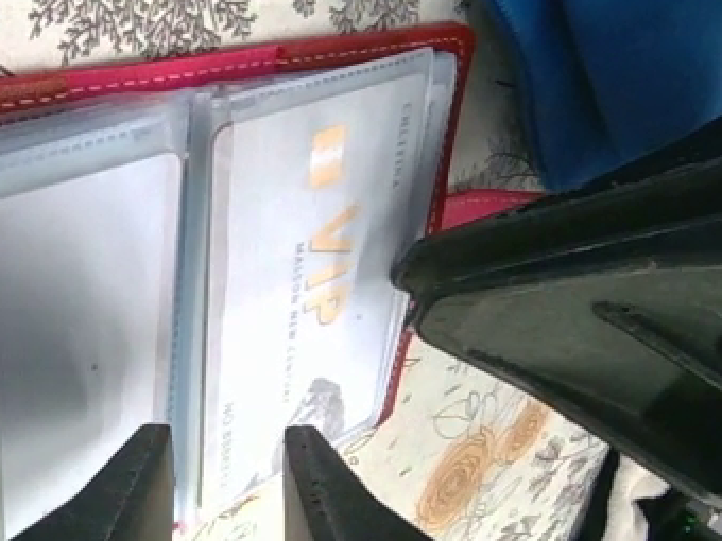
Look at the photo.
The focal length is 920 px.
The point at <527, 32> — depth?
(1) 20.1cm
(2) 43.8cm
Answer:
(1)
How far is the point at <625, 298> from me, looking through this camera?
(1) 18.9cm
(2) 35.4cm
Answer:
(1)
From where this photo was taken, how far away is the point at <708, 448>?
(1) 41.0cm
(2) 20.5cm
Answer:
(2)
Tell me the distance between the camera and the point at <153, 363>.
(1) 26.1cm
(2) 16.0cm
(3) 42.8cm
(4) 9.8cm
Answer:
(2)
